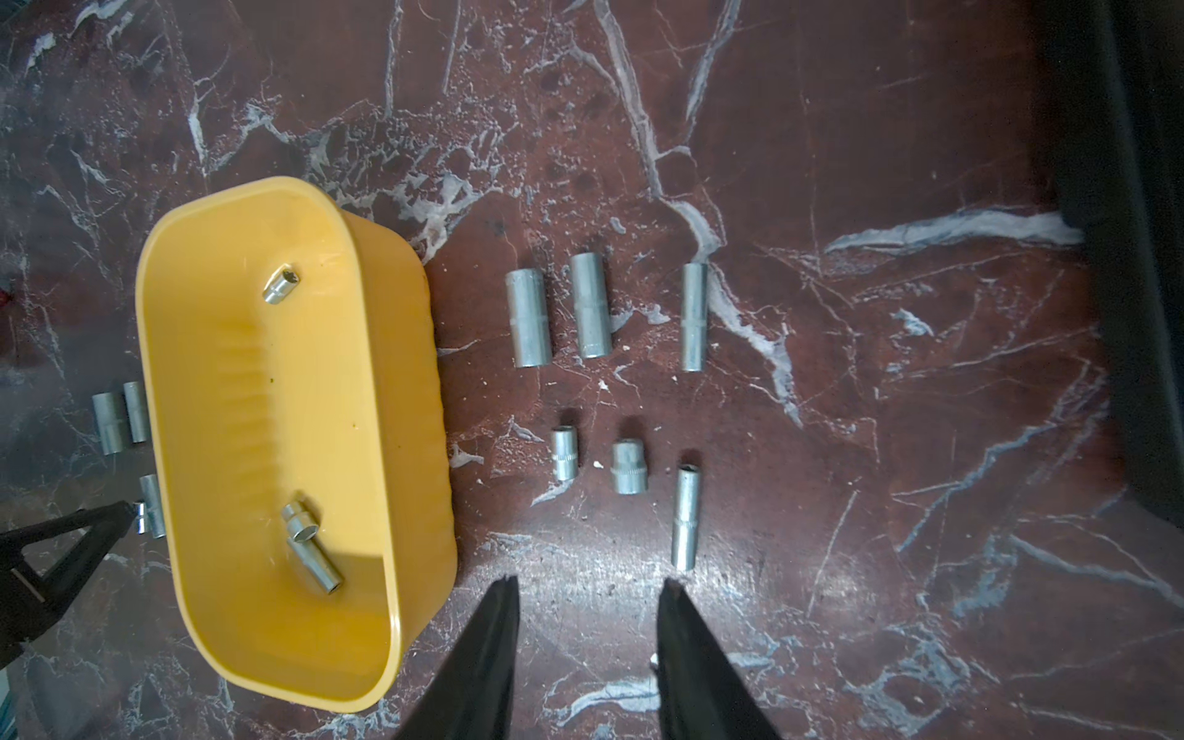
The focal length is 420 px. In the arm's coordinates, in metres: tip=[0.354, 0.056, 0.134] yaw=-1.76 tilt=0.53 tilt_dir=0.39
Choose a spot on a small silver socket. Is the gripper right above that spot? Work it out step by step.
Small silver socket: at (631, 471)
Spot straight below the gripper: (659, 463)
Gap right in the image ≈ -0.011 m
Gap up in the image ≈ 0.000 m
Image right, in the arm's axes = (cos(yaw), sin(yaw)) = (cos(-1.76), sin(-1.76)) = (-0.188, -0.982)
Image up, in the arm's axes = (-sin(yaw), cos(yaw)) = (0.982, -0.188)
Move = gap right × image right + gap up × image up = -0.011 × (-0.188, -0.982) + 0.000 × (0.982, -0.188) = (0.002, 0.011) m
Target = tip + move = (0.354, 0.056) + (0.002, 0.011) = (0.356, 0.067) m
Distance to move = √(0.002² + 0.011²) = 0.011 m
Lined up (within 0.02 m)? 0.011 < 0.02, so yes
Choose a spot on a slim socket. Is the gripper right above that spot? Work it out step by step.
Slim socket: at (524, 281)
Spot straight below the gripper: (659, 463)
Gap right in the image ≈ -0.066 m
Gap up in the image ≈ 0.087 m
Image right, in the arm's axes = (cos(yaw), sin(yaw)) = (cos(-1.76), sin(-1.76)) = (-0.188, -0.982)
Image up, in the arm's axes = (-sin(yaw), cos(yaw)) = (0.982, -0.188)
Move = gap right × image right + gap up × image up = -0.066 × (-0.188, -0.982) + 0.087 × (0.982, -0.188) = (0.098, 0.048) m
Target = tip + move = (0.354, 0.056) + (0.098, 0.048) = (0.452, 0.104) m
Distance to move = √(0.098² + 0.048²) = 0.109 m
Lined up (within 0.02 m)? 0.109 ≥ 0.02, so no
